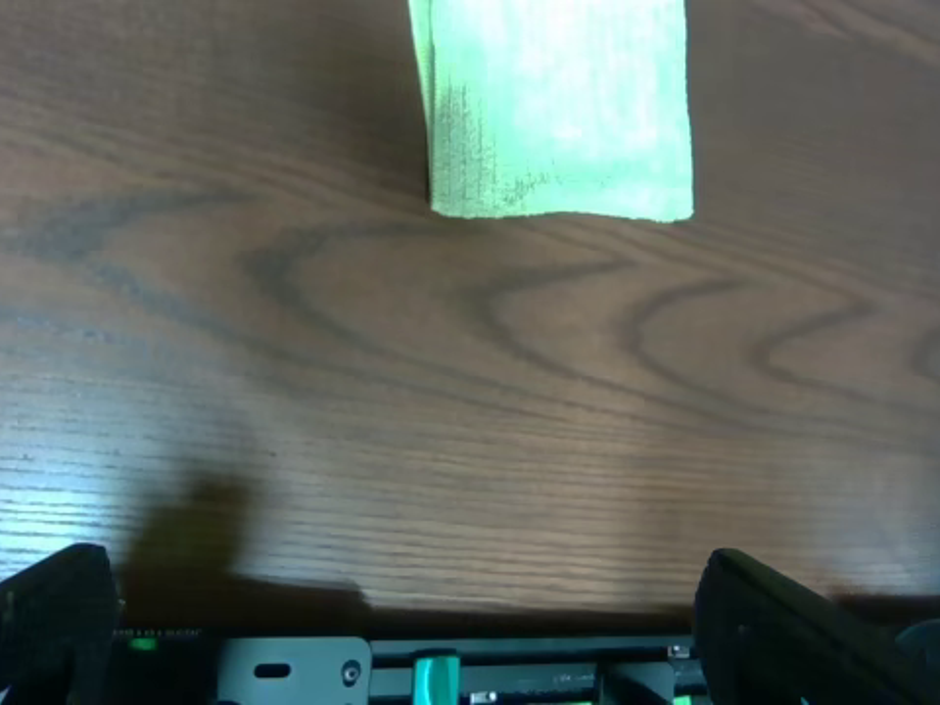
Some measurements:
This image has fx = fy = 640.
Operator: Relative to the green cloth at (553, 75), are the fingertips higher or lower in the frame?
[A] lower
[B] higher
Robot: [A] lower
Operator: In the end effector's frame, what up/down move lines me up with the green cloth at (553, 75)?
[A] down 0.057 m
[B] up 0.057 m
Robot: [B] up 0.057 m
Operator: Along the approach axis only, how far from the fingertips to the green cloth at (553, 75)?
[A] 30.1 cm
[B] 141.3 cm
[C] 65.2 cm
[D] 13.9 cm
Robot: [A] 30.1 cm
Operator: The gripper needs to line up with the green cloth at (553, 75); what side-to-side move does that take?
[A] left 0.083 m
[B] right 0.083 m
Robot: [B] right 0.083 m
